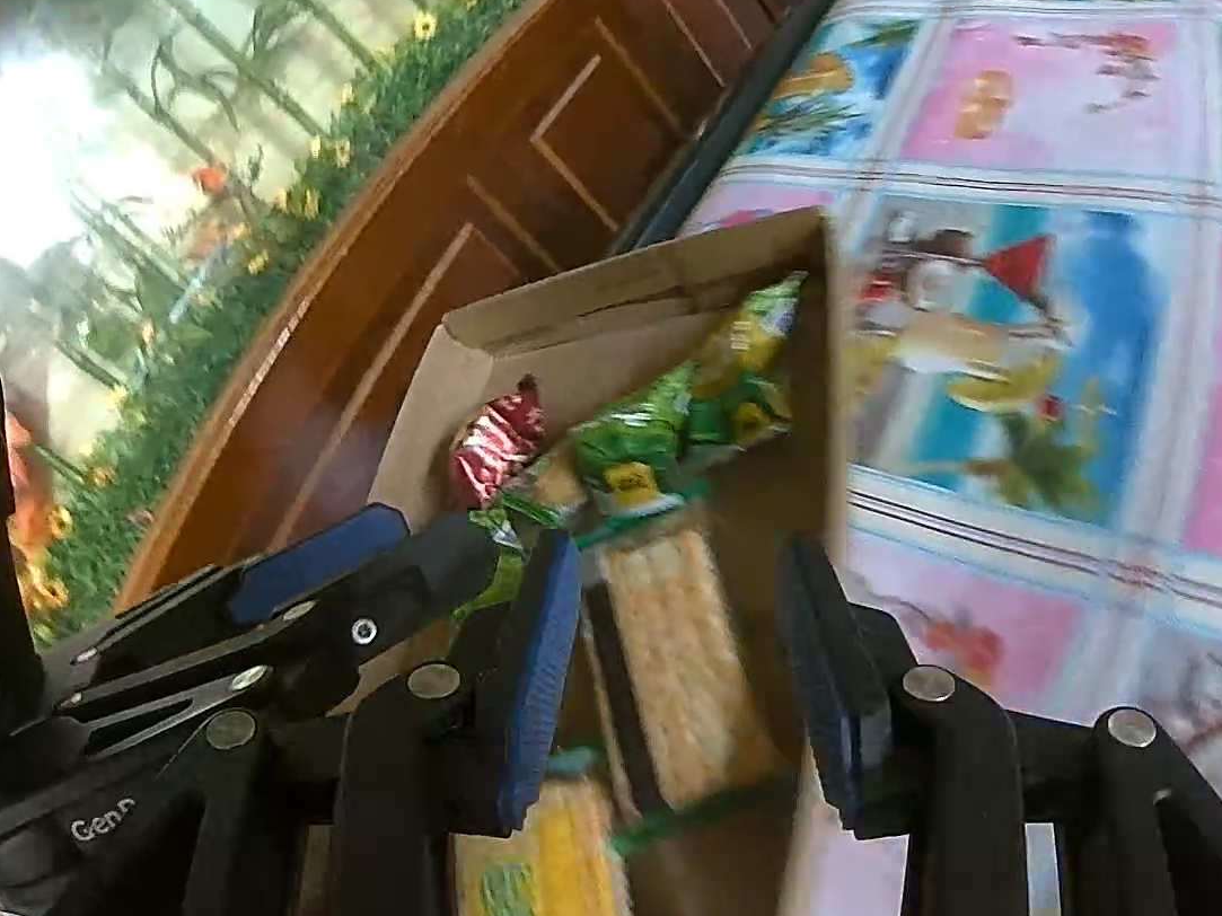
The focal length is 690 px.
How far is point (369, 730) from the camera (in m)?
0.067
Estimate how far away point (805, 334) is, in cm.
22.7
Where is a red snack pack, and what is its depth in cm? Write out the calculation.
Position in the image: (504, 438)
Edges: (453, 489), (539, 403)
Size in pixels = √((539 - 453)² + (489 - 403)²) = 122 px
Actual size ≈ 5.1 cm
Depth = focal length × actual size / size in pixels = 690 × 5.1 / 122 = 28.8 cm
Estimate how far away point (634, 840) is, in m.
0.165
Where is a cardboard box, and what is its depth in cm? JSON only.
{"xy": [599, 331], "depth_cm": 31.9}
